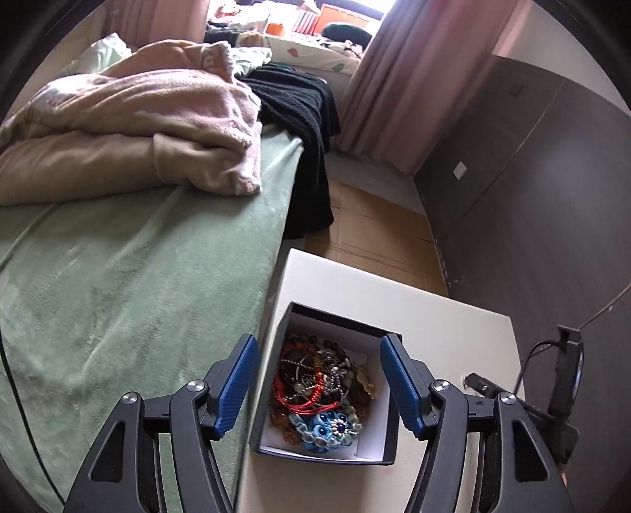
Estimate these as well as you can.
### Estimate the extra distance from the camera to the black knitted cloth seen at x=300, y=115 compared with the small black box seen at x=389, y=430.
about 0.338 metres

### Estimate the extra distance from the camera to point x=434, y=177 compared with the bed seen at x=118, y=296.
about 1.140 metres

### Estimate the extra distance from the camera to point x=363, y=236 compared with point x=347, y=334.
about 0.836 metres

### Estimate the extra distance from the camera to point x=445, y=174 compared with point x=303, y=429.
about 1.060 metres

### What's the camera depth reading for point x=330, y=113?
about 0.906 metres

### Estimate the distance between the camera and point x=384, y=257.
about 1.010 metres

### I'm wondering how far the black knitted cloth seen at x=300, y=115 is from the small black box seen at x=389, y=430.
about 0.620 metres

### How far would I have to move to get from point x=434, y=177 to the bed seen at x=118, y=296 in a straight line?
about 1.611 metres

